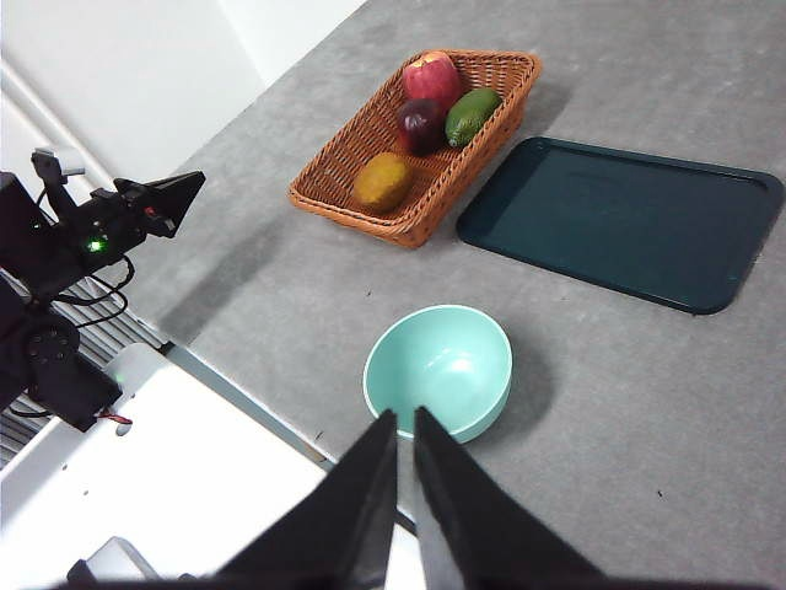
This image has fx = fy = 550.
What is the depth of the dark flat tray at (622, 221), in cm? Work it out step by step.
Actual span: about 26.9 cm
Edge pixels: (493, 172), (759, 252)
Span in pixels = sqrt((759 - 493)^2 + (252 - 172)^2) = 278 px
Depth = focal length * actual span / span in pixels = 550 * 26.9 / 278 = 53.2 cm
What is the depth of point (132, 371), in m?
0.618
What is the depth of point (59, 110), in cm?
129.6
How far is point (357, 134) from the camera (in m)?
0.670
